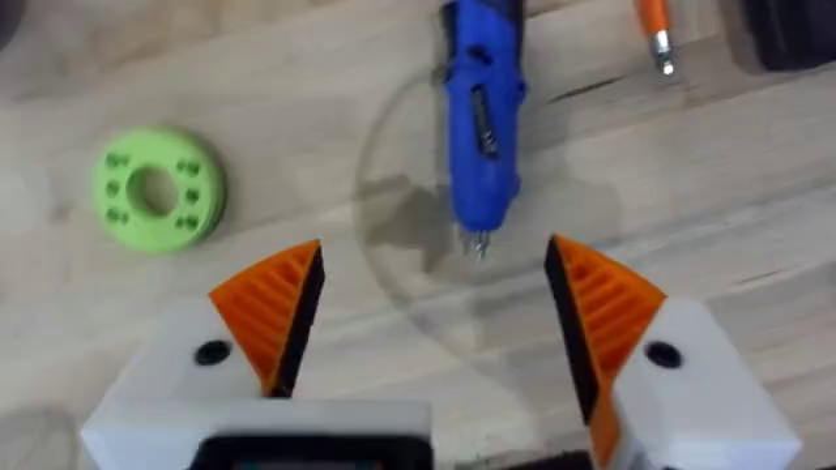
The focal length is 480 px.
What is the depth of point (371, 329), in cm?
37.8
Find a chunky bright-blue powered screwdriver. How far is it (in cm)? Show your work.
Location: (483, 21)
Opposite edges: (449, 129), (515, 128)
Size in pixels = √((515 - 449)² + (129 - 128)²) = 66 px
Actual size ≈ 4.4 cm
Depth = focal length × actual size / size in pixels = 480 × 4.4 / 66 = 32.0 cm
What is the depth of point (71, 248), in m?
0.371
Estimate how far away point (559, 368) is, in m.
0.381
